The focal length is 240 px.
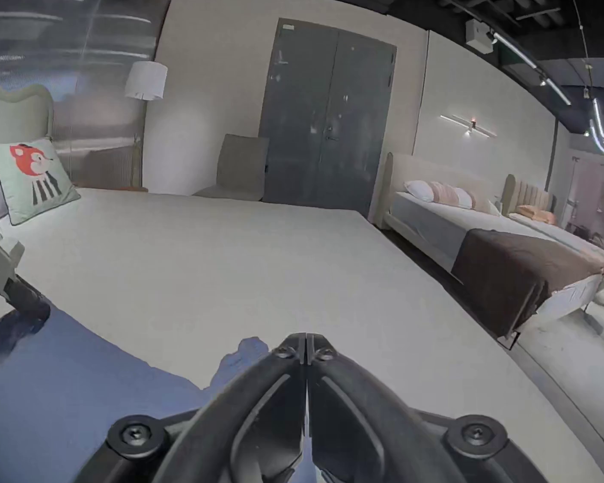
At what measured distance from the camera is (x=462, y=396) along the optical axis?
0.890ft

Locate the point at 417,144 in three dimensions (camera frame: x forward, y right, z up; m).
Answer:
(2.673, 1.445, 1.210)

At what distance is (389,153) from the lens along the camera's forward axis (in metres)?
2.652

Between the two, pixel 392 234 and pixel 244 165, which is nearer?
pixel 244 165

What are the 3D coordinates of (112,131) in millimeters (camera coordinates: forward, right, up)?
(1673, -1788, 996)

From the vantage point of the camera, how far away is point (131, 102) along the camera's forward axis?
182.6 cm

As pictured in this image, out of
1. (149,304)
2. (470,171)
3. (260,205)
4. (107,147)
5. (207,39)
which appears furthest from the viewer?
(470,171)

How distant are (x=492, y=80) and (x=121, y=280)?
4562 mm

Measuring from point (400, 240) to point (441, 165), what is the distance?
3.983ft

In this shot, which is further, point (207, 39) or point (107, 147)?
point (207, 39)

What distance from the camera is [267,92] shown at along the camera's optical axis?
2299mm

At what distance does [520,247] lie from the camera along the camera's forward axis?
1.174 metres

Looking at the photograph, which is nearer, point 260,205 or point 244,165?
point 260,205

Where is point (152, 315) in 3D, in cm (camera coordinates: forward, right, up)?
(35.9, -25.8, -12.9)

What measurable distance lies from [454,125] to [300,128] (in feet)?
6.939

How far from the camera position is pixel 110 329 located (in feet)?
0.985

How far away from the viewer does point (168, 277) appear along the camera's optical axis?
471 millimetres

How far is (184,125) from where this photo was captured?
225.4 centimetres

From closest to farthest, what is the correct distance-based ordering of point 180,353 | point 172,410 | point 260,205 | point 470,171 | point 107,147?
point 172,410 < point 180,353 < point 260,205 < point 107,147 < point 470,171

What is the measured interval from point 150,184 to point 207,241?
2326 millimetres

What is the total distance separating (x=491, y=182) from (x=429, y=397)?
3.806 meters

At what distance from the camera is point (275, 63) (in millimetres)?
2175

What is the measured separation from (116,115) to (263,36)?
175.1cm
